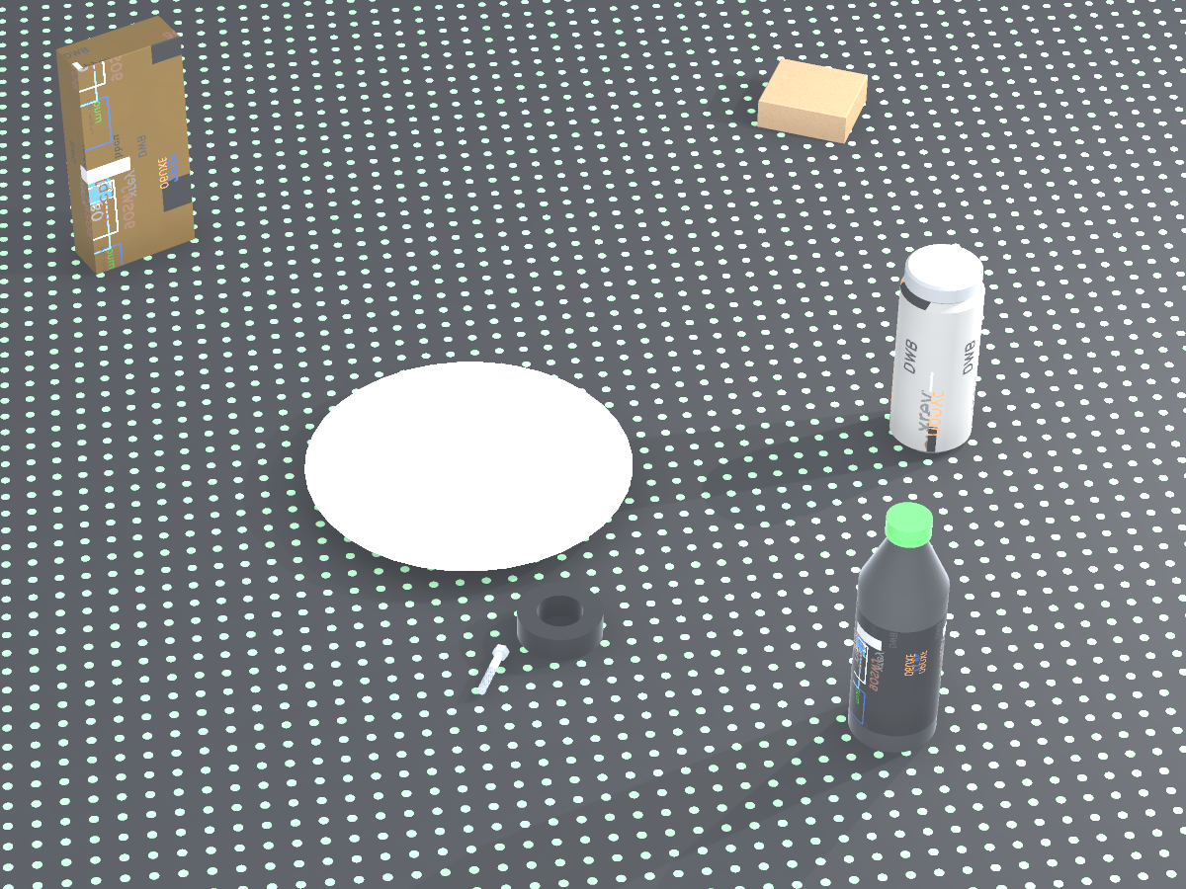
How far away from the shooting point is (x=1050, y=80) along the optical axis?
3080 millimetres

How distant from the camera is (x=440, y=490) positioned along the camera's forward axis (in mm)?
2654

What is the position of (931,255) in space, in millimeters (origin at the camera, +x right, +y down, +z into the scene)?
(242, -135, 2630)

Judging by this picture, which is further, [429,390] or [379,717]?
[429,390]

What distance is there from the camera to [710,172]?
9.751ft

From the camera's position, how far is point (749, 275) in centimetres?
286.6

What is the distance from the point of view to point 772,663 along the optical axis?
8.276 ft

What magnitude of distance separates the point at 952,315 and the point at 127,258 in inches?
26.30

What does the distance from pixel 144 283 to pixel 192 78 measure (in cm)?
28.5

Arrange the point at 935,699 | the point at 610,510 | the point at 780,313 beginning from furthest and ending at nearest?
the point at 780,313
the point at 610,510
the point at 935,699

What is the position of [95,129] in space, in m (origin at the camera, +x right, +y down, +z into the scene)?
(-0.375, -0.237, 2.776)

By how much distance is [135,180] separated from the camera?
2.83 m

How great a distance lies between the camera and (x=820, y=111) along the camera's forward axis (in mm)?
2994

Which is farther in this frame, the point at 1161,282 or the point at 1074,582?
the point at 1161,282

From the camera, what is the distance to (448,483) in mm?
2661

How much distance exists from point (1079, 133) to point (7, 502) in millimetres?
948

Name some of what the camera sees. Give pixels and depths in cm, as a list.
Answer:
- box (812,101): 300.5 cm
- bottle (899,636): 239.0 cm

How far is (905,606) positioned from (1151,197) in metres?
0.70
